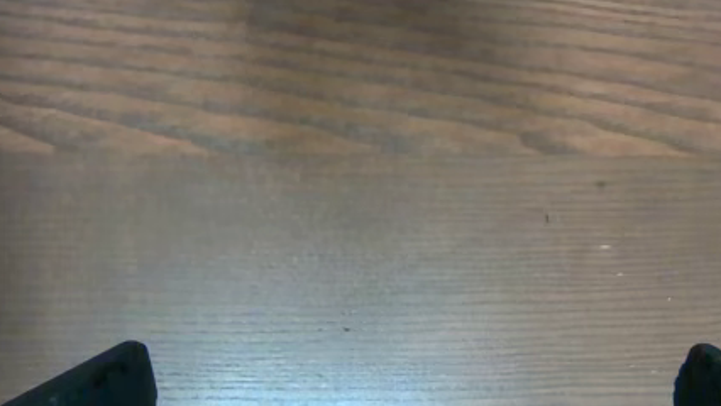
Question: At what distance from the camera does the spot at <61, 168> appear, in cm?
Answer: 28.9

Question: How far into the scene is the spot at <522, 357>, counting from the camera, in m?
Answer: 0.297

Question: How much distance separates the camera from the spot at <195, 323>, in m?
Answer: 0.289

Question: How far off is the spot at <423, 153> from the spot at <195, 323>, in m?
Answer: 0.147

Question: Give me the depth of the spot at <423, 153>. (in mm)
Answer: 299

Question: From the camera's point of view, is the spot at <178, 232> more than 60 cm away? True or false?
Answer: false

